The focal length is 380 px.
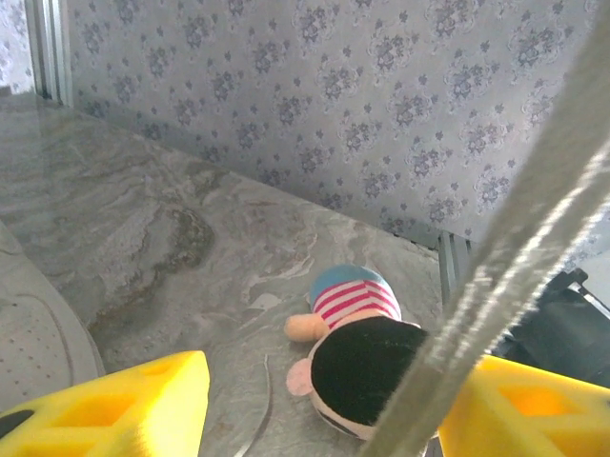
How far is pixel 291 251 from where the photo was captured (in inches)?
18.34

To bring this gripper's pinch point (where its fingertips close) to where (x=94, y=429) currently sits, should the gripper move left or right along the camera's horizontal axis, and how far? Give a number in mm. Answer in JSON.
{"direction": "left", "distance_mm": 36}

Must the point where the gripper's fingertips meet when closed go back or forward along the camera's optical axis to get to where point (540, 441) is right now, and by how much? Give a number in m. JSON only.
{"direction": "back", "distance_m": 0.039}

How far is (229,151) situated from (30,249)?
0.365 metres

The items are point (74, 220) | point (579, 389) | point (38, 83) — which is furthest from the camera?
point (38, 83)

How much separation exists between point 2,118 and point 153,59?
231 millimetres

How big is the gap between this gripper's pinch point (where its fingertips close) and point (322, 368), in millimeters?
190

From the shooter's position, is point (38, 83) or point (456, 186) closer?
point (456, 186)

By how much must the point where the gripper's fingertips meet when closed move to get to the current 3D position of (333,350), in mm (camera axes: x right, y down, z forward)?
(16, 56, 186)

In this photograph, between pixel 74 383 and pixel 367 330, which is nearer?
pixel 74 383

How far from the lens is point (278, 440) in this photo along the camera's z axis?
10.99 inches

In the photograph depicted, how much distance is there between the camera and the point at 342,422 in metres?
0.252

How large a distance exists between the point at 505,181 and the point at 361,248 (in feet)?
0.841

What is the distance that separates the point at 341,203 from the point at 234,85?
10.32 inches

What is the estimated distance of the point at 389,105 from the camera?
1.832ft

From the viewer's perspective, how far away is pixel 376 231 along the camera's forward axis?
0.566m

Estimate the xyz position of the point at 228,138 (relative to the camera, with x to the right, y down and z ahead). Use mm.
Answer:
(-140, -157, 645)

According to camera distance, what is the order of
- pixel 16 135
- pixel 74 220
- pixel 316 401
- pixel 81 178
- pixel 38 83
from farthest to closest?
pixel 38 83
pixel 16 135
pixel 81 178
pixel 74 220
pixel 316 401

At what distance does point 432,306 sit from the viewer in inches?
18.18

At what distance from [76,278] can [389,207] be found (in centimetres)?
46.7

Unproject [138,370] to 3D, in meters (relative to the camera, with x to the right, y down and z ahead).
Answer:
(-0.037, 0.031, 0.080)

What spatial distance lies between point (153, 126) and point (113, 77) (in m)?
0.100

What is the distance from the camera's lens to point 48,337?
0.777 ft

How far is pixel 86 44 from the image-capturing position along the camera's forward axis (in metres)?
0.619

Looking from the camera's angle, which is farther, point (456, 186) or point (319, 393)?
point (456, 186)

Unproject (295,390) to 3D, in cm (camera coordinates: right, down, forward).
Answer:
(-1.0, 11.6, 26.8)

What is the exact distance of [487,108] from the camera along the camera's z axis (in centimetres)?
53.0
